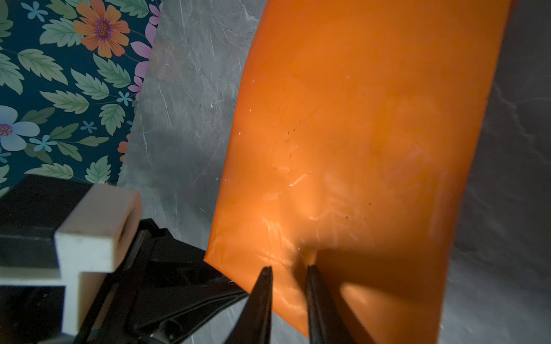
Query: Tell me how far it is between point (370,290) and point (417,259). In centimetres, please.
Result: 2.3 cm.
Query: Please report the distance between the lens and point (370,290). In centimetres, please.
Result: 8.2 cm.
Query: What depth does the camera see point (256,284) at (centimetres)?
Result: 7.9 cm.
Query: What distance separates point (293,310) from the camera (centimetres)?
Result: 9.6 cm.
Query: How much farther than point (375,109) is point (87,144) from the camera (centimetres)?
Result: 39.6 cm.
